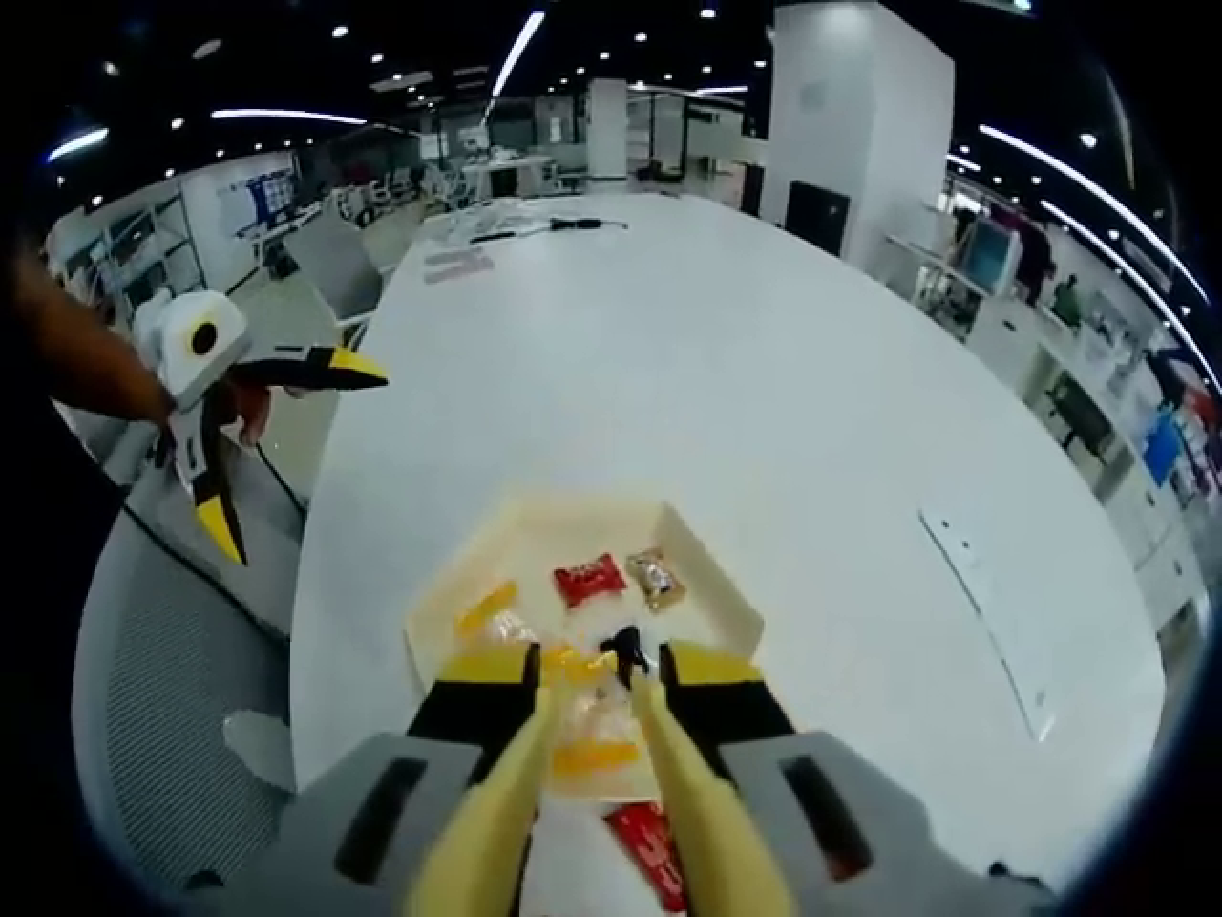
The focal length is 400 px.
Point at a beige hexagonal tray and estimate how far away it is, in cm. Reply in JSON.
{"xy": [531, 535], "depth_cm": 28.5}
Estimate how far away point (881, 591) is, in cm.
25.9
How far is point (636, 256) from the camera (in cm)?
75.2
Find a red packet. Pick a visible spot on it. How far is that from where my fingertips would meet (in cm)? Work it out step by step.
Where the fingertips would meet: pixel (637, 631), depth: about 12.8 cm
Red packet: pixel (583, 581), depth: about 25.6 cm
Forward = object depth - fingertip depth = 25.6 - 12.8 = 12.8 cm
Right of the fingertips: about -2.5 cm
Down from the fingertips: about 1.9 cm
Straight-line distance = sqrt(forward^2 + right^2 + down^2) = sqrt(12.8^2 + (-2.5)^2 + 1.9^2) = 13.2 cm
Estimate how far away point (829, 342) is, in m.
0.526
